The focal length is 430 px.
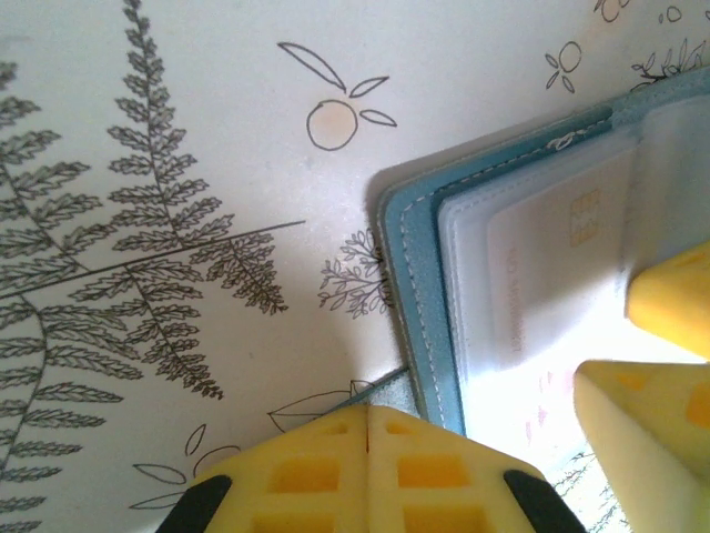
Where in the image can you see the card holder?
(408, 255)

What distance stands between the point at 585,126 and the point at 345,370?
0.231 feet

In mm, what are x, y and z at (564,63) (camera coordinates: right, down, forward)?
(41, -40, 85)

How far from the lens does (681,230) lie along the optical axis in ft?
0.369

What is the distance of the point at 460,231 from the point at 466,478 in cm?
4.0

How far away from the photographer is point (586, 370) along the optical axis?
0.277 ft

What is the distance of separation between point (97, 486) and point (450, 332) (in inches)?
2.72

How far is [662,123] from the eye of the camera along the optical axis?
97mm

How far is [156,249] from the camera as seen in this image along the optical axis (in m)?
0.064

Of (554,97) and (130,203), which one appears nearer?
(130,203)

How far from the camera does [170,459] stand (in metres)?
0.077

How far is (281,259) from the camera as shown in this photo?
0.240 feet

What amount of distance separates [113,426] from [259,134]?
0.053 metres

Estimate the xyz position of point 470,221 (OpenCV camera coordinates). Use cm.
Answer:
(2.0, -0.8, 7.8)

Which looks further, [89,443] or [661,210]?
[661,210]

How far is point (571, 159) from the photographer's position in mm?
86

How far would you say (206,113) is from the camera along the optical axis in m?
0.060

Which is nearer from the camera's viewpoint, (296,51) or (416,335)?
(296,51)
